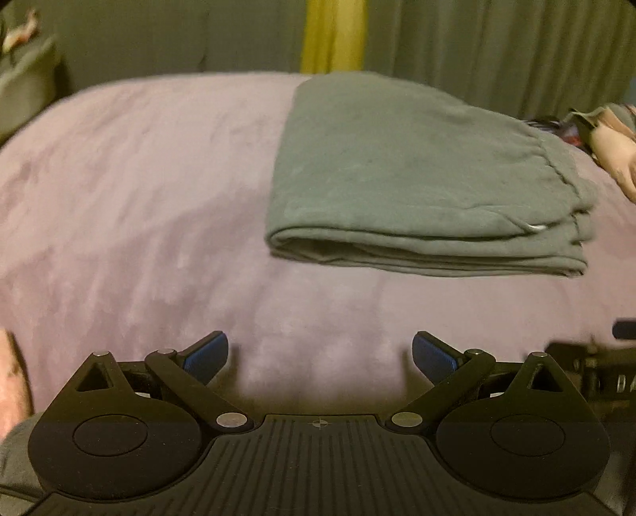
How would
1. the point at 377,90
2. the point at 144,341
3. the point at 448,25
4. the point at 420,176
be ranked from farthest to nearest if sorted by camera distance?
the point at 448,25, the point at 377,90, the point at 420,176, the point at 144,341

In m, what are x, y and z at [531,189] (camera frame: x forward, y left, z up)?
(0.217, -0.197, 0.067)

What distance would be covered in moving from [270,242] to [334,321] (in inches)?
2.72

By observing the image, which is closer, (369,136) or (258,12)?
(369,136)

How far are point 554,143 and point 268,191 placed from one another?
1.116 feet

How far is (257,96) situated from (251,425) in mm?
435

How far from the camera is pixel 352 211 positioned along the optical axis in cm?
19.2

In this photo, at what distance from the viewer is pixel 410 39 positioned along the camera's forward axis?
0.820 metres

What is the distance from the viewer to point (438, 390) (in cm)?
7.3

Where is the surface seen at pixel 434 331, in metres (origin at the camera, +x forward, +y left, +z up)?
(0.187, -0.079, -0.047)

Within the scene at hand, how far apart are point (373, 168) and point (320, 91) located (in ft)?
0.415

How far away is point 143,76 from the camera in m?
0.949

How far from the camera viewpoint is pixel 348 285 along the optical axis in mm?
204

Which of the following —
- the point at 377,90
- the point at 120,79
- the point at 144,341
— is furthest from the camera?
the point at 120,79

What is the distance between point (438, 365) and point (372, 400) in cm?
6.5

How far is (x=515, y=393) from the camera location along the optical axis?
0.062 metres

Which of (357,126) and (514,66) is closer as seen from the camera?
(357,126)

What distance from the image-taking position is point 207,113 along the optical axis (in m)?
0.345

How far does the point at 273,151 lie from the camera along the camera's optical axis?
293 millimetres

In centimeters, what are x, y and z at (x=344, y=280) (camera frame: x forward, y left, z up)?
(20.6, -1.8, -1.3)

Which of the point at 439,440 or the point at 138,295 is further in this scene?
the point at 138,295

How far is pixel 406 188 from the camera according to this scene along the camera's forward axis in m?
0.214

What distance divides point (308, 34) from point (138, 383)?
114.8 centimetres
